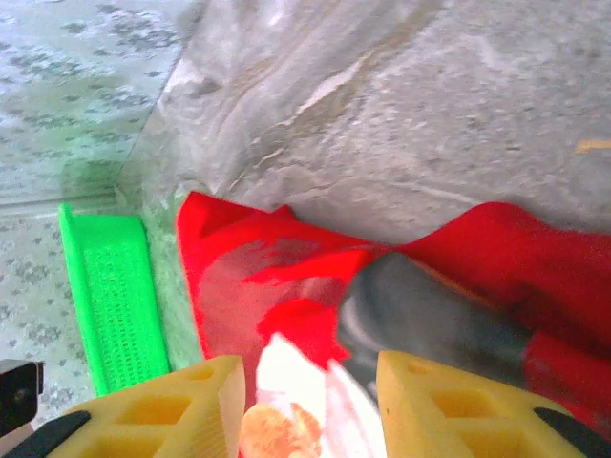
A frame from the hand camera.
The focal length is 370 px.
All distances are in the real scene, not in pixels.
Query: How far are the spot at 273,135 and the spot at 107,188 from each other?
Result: They're about 625 mm apart.
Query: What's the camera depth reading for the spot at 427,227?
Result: Roughly 143 mm.
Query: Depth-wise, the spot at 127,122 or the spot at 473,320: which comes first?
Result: I'd say the spot at 473,320.
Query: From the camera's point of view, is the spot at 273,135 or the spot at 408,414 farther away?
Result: Looks like the spot at 273,135.
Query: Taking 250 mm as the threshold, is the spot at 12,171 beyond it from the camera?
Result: yes
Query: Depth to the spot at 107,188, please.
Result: Its depth is about 724 mm.
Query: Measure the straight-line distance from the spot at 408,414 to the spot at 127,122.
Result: About 467 mm, straight-line.
